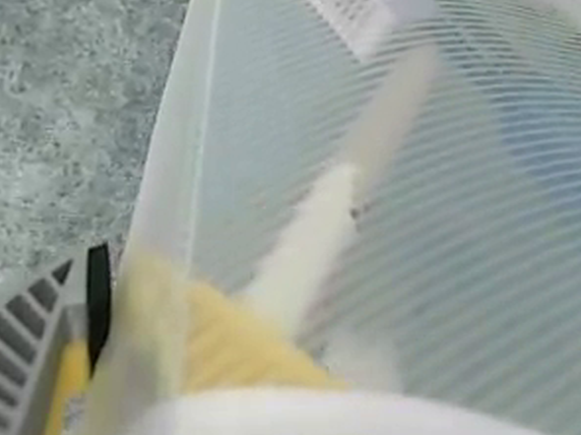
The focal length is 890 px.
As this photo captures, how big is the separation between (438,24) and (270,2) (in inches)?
1.37

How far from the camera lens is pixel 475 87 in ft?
0.593

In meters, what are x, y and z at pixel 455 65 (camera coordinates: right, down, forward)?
(0.032, -0.030, 0.180)

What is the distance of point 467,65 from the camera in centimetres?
18.1

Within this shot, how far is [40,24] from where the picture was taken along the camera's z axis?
0.664 ft

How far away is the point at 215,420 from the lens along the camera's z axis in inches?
3.26

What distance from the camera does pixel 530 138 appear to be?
18.3 centimetres

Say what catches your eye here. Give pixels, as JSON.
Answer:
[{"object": "cream stick", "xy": [329, 227]}]

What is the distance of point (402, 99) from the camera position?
0.174 m

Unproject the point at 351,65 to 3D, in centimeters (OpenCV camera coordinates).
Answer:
(1.2, -2.9, 17.1)

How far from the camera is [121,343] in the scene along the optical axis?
0.106m

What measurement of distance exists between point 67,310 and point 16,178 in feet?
0.331

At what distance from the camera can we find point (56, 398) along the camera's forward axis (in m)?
0.090
